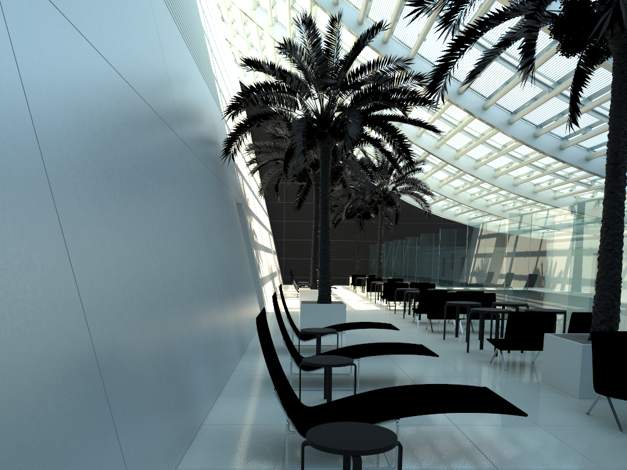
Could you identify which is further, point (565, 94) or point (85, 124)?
point (565, 94)

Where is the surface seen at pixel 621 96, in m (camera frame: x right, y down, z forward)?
(3.66, -1.62, 6.91)

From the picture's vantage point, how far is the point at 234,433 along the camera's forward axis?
4735 mm

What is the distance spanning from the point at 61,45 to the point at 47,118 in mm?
848

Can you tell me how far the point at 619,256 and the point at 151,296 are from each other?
5570mm

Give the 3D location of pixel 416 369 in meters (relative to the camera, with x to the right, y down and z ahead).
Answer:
(1.52, 1.96, 7.87)

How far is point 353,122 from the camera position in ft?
36.5

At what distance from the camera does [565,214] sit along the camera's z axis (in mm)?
10557

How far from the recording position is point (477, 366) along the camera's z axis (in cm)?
812

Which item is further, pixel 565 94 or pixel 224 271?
pixel 565 94

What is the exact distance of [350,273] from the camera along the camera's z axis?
3710cm

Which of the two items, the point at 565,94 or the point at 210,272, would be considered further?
the point at 565,94

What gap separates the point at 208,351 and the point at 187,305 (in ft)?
2.62

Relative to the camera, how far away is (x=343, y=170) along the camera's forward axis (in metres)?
18.4

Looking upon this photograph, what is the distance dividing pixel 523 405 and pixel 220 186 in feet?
25.0

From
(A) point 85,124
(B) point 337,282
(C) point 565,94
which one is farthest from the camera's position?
(B) point 337,282

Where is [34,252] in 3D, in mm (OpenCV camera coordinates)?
(-1325, 85, 2635)

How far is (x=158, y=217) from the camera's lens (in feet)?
17.6

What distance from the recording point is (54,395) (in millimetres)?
2408

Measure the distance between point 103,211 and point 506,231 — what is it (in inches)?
449

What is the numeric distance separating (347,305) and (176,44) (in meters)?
12.0

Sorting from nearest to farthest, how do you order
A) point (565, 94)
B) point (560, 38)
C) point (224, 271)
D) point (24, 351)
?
1. point (24, 351)
2. point (560, 38)
3. point (224, 271)
4. point (565, 94)

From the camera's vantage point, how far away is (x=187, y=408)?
182 inches
